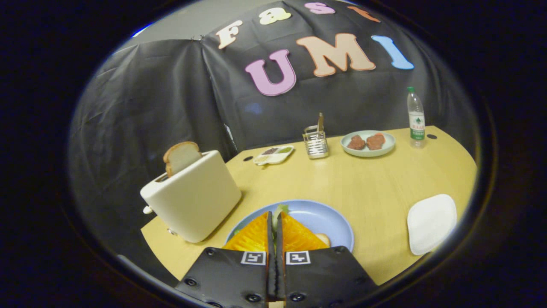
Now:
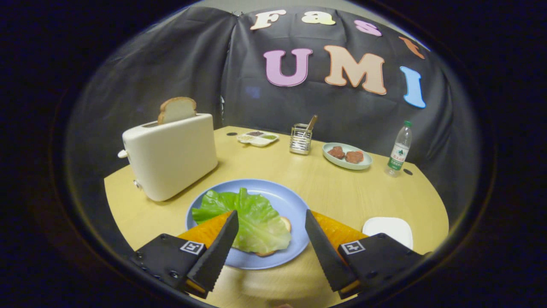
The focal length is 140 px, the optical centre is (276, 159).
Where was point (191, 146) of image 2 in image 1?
[208, 185]
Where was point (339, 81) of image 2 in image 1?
[328, 70]
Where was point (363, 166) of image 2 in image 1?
[388, 148]
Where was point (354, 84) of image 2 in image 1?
[343, 68]
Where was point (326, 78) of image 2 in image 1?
[315, 72]
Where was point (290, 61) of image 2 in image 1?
[273, 68]
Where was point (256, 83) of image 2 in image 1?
[252, 100]
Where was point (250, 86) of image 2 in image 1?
[248, 105]
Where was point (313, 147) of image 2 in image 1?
[332, 146]
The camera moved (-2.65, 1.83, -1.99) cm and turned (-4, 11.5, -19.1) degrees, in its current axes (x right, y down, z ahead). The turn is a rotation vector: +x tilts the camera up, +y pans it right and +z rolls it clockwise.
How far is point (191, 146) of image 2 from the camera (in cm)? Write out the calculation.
In image 1: (208, 185)
Lens distortion: too large to triangulate
Estimated depth ≈ 27.3 cm
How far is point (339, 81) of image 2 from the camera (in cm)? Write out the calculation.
In image 1: (328, 70)
Lens distortion: too large to triangulate
Estimated depth ≈ 61.5 cm
